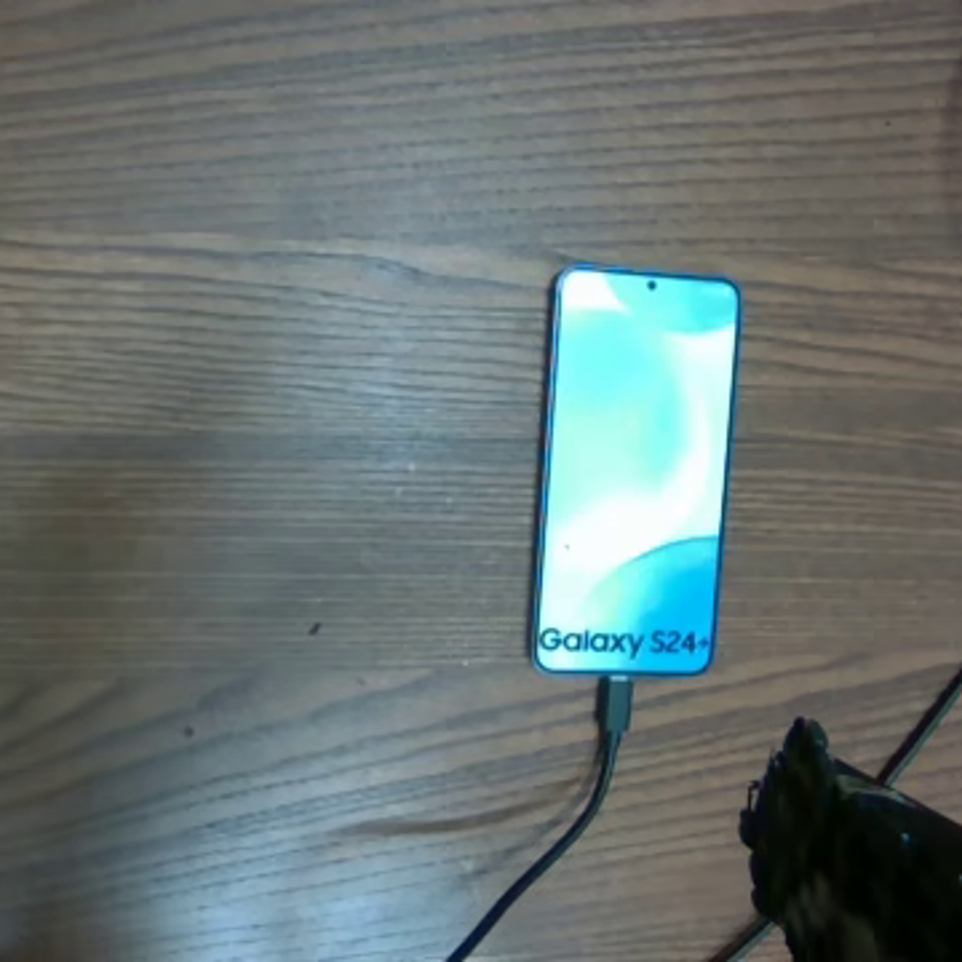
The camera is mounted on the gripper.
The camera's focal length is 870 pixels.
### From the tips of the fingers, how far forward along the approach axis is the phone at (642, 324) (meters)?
The remaining forward travel before the fingers are even with the phone at (642, 324) is 0.256 m.

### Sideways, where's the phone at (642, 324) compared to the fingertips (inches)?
The side offset from the fingertips to the phone at (642, 324) works out to 4.2 in to the right.

